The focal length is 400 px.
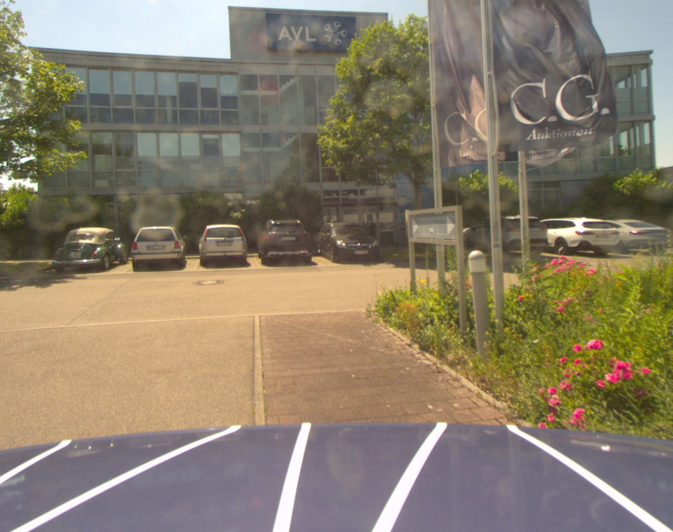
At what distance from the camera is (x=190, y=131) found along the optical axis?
2203cm

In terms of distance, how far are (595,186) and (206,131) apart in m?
22.9

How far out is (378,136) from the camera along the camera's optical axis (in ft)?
56.8

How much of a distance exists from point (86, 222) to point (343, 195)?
1557 cm

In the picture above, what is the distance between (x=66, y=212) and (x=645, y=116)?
33.8 meters

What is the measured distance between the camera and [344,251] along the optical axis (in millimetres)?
14508

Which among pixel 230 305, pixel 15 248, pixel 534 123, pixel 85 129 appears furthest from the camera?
pixel 85 129

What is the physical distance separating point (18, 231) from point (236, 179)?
11.1 meters

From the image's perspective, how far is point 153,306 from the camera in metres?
8.35

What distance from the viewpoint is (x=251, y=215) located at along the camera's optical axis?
19.8 meters

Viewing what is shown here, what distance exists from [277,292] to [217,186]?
15.3m

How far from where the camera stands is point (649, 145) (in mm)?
27026

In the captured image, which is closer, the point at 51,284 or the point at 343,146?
the point at 51,284

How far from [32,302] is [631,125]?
34024mm

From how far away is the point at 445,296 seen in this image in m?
5.59

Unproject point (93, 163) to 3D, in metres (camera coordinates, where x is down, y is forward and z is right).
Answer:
(-5.66, 20.77, -13.61)

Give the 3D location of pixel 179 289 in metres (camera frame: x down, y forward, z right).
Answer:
(0.61, 10.26, -4.15)

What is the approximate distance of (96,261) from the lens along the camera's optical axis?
12.5 metres

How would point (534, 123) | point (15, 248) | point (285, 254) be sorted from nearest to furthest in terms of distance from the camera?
1. point (534, 123)
2. point (285, 254)
3. point (15, 248)

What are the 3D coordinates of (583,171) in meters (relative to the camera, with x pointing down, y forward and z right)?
(-6.20, 26.82, 15.84)

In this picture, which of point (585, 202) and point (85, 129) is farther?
point (585, 202)

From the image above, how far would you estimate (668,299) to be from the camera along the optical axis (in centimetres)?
671
